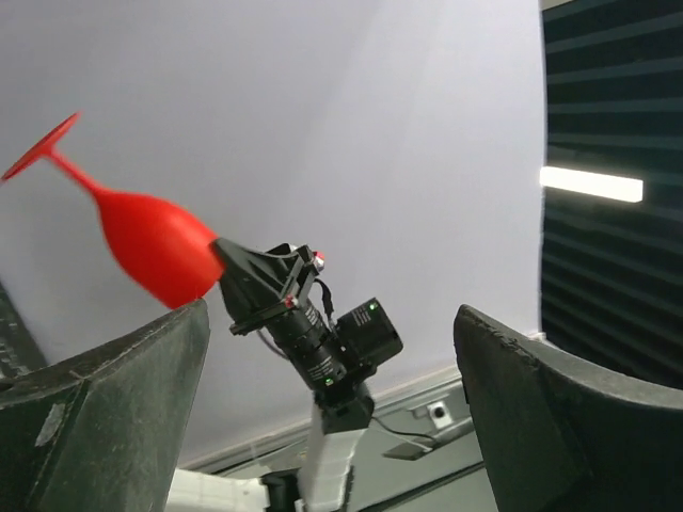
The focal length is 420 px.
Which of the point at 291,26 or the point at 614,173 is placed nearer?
the point at 291,26

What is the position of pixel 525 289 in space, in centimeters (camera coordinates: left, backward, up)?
(-42.1, -91.5, -6.8)

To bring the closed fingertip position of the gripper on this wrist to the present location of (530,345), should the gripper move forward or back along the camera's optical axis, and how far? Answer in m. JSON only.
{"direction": "back", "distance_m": 0.050}

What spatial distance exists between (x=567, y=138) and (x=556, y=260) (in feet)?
2.590

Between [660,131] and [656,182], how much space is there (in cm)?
23.3

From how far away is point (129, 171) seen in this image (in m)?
0.646

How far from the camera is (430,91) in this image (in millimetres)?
703

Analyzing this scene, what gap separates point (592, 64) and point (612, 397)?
2626 mm

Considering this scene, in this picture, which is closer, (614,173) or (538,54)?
(538,54)

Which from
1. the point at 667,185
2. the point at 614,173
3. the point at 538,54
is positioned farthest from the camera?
the point at 614,173

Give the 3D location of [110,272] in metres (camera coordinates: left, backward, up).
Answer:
(0.369, -0.686, -0.023)

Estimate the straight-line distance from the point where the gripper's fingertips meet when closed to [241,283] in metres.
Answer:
0.255

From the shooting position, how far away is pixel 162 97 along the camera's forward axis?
62.4 cm

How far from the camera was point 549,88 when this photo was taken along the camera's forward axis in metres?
2.419

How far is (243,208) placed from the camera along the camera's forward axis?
0.699 metres

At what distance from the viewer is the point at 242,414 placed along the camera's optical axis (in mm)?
818

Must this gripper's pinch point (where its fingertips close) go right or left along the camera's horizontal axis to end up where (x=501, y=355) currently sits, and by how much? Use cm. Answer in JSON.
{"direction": "right", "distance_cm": 4.3}

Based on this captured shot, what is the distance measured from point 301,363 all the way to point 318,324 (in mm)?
45

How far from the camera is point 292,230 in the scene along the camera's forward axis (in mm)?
727

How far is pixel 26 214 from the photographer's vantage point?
628 millimetres

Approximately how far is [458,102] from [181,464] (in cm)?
84.6

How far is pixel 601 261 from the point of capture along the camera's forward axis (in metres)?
2.356

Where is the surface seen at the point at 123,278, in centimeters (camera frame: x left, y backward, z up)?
(35.2, -69.5, -3.4)

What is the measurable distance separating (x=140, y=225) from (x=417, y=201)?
20.68 inches

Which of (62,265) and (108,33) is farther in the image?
(62,265)

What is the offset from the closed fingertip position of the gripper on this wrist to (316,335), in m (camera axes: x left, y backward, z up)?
(0.016, -0.292, -0.062)

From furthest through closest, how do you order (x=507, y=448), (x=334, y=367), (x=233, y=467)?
(x=233, y=467) → (x=334, y=367) → (x=507, y=448)
